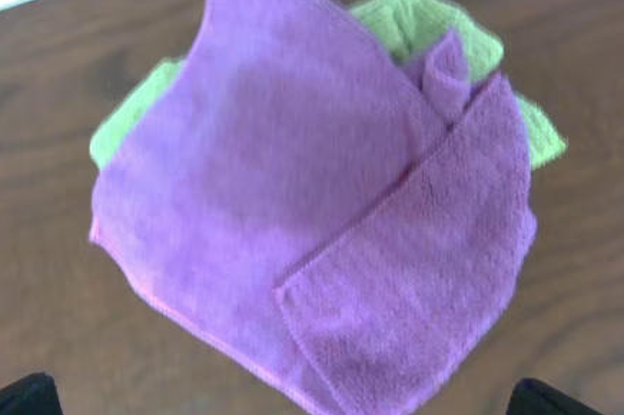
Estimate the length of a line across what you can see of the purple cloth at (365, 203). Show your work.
True size ≈ 21.2 cm
Opposite edges: (182, 60), (502, 310)
Size in the image = √((502 − 182)² + (310 − 60)²) = 406 px
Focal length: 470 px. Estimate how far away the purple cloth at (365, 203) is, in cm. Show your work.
Distance = focal length × true size / size in the image = 470 × 21.2 / 406 = 24.5 cm
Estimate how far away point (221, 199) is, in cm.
24.5
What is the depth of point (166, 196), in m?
0.25
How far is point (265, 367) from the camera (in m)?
0.24
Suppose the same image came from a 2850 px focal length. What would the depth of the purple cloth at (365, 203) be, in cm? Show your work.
Distance = focal length × true size / size in the image = 2850 × 21.2 / 406 = 148.8 cm
